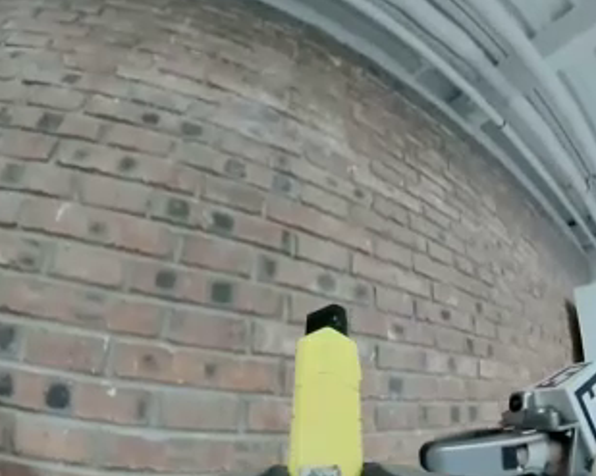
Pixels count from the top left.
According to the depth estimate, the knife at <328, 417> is 0.094 meters from the camera.
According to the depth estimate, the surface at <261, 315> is 0.449 meters from the camera.
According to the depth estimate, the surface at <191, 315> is 0.405 meters from the camera.
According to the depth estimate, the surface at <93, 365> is 0.318 meters from the camera.
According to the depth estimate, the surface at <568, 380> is 0.173 meters from the camera.
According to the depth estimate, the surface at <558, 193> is 1.408 meters from the camera.
